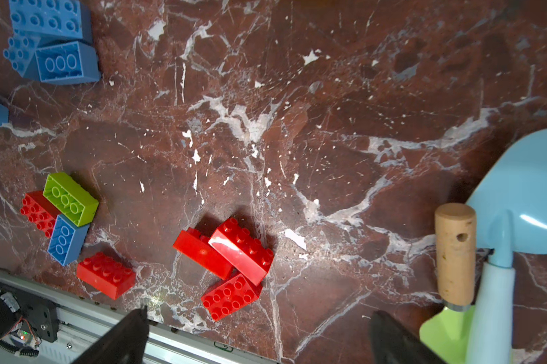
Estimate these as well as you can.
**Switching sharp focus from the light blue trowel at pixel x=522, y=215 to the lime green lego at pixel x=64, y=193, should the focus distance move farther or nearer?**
farther

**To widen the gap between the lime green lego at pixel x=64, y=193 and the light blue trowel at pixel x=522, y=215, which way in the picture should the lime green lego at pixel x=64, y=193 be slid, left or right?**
left

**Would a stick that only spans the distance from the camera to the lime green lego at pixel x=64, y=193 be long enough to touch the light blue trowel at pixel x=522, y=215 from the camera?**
yes

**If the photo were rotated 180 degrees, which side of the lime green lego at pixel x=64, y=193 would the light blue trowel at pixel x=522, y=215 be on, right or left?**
left

